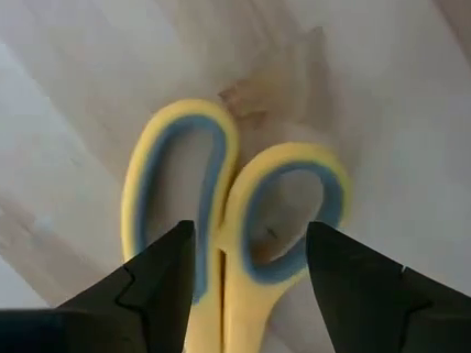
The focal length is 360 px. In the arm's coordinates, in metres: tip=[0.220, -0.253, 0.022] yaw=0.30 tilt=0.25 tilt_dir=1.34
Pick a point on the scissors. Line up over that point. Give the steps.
Scissors: at (228, 200)
Where the gripper would land: (240, 218)
Error right in the picture ~ -0.003 m
Error up in the picture ~ 0.006 m
Picture right, in the arm's axes = (cos(yaw), sin(yaw)) = (cos(0.30), sin(0.30)) = (0.955, 0.296)
Picture up, in the arm's axes = (-sin(yaw), cos(yaw)) = (-0.296, 0.955)
Move = error right * picture right + error up * picture up = -0.003 * (0.955, 0.296) + 0.006 * (-0.296, 0.955) = (-0.005, 0.005) m
Target = tip + move = (0.220, -0.253) + (-0.005, 0.005) = (0.215, -0.248) m
Distance to move = sqrt((-0.005)**2 + 0.005**2) = 0.007 m
Lined up already (within 0.02 m)? 0.007 < 0.02, so yes
